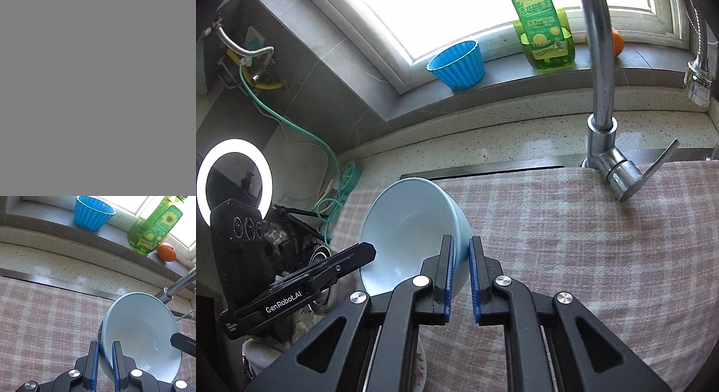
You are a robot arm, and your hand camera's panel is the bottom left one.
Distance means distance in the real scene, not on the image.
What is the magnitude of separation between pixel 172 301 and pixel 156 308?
0.40m

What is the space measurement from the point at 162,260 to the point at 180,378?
1.266ft

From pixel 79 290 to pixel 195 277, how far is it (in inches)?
10.62

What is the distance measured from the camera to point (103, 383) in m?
0.21

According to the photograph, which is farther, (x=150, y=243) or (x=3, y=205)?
(x=150, y=243)

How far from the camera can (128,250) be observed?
0.40 m

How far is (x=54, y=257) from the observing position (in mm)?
374

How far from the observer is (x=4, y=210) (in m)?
0.26

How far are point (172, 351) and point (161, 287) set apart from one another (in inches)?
15.80

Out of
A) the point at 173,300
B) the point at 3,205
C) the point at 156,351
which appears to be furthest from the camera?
the point at 173,300

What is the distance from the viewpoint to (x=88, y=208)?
0.30m

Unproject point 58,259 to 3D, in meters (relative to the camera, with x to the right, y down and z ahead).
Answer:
(-0.107, -0.094, 0.375)

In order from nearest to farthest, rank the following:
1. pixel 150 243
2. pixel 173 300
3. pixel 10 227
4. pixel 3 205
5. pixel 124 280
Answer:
pixel 3 205, pixel 10 227, pixel 150 243, pixel 124 280, pixel 173 300

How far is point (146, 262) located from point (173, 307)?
0.21 meters

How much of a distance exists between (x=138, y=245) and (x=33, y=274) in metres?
0.30

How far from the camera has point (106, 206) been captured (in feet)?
1.22

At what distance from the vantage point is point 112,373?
0.10 metres

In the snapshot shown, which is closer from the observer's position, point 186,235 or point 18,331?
point 18,331

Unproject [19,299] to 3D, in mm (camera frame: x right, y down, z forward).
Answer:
(-144, 8, 236)

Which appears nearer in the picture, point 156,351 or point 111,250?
point 156,351

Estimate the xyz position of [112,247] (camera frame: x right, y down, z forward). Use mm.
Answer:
(38, -131, 393)

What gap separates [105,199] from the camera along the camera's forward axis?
39.9 centimetres

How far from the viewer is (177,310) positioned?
48.8 cm
